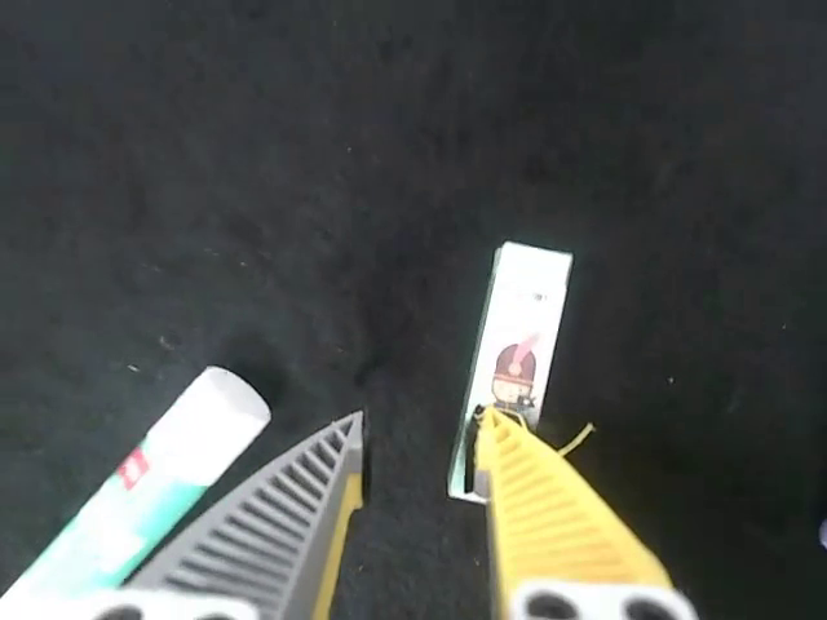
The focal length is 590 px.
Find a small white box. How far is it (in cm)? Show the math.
Location: (530, 277)
Endpoints: (472, 367), (546, 383)
Span in pixels = √((546 - 472)² + (383 - 367)²) = 76 px
Real span ≈ 1.8 cm
Depth = focal length · real span / span in pixels = 590 · 1.8 / 76 = 14.0 cm
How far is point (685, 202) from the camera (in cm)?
14.9
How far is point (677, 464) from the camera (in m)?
0.150
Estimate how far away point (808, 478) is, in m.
0.147
